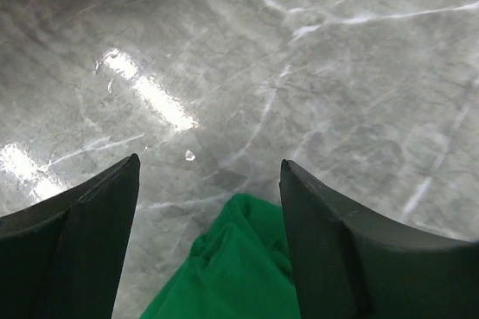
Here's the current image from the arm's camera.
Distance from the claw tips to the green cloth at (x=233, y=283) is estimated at 8.3 cm.
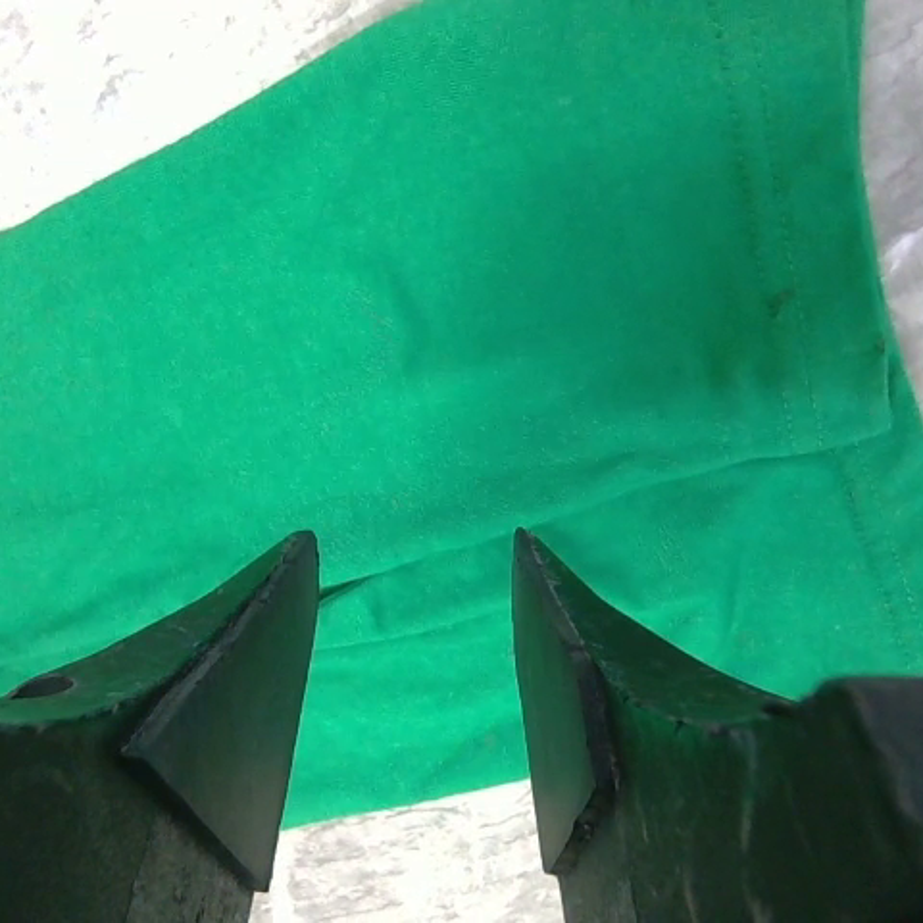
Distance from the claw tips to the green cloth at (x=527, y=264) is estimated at 7.2 cm.
